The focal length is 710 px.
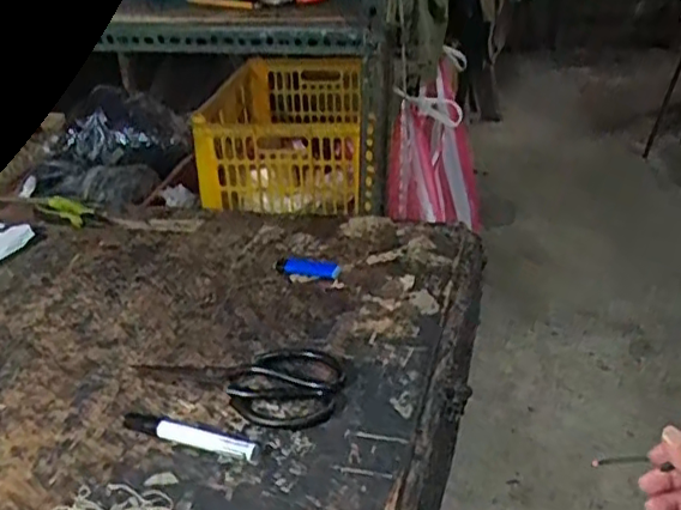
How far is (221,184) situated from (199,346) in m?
0.43

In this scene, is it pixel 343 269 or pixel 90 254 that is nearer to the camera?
pixel 343 269

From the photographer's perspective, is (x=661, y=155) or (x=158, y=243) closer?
(x=158, y=243)

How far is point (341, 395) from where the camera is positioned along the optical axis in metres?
0.67

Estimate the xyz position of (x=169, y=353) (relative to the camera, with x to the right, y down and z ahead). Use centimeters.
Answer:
(-18.0, 10.4, 74.8)

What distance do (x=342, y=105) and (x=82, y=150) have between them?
496 mm

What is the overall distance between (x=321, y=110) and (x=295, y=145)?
1.175 ft

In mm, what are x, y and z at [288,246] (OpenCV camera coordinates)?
(-68, -12, 929)

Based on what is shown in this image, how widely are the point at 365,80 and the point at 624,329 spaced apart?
1291 millimetres

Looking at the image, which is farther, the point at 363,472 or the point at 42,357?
the point at 42,357

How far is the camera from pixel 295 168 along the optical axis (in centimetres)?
111.1

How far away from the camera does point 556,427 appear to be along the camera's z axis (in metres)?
1.71

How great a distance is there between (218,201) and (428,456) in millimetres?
642

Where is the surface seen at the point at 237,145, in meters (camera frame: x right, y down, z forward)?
(-0.157, -0.168, 1.091)

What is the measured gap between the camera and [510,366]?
186.4 cm

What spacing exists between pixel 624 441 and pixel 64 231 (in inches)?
52.98

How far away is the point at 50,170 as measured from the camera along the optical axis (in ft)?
4.30

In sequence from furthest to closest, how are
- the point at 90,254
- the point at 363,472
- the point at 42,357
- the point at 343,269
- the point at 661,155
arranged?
the point at 661,155 → the point at 90,254 → the point at 343,269 → the point at 42,357 → the point at 363,472

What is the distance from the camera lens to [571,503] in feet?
4.88

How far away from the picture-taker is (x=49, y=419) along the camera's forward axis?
2.213 feet

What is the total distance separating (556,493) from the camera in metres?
1.53

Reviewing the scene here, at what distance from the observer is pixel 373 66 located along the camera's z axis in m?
0.91

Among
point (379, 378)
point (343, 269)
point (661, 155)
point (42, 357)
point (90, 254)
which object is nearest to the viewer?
point (379, 378)
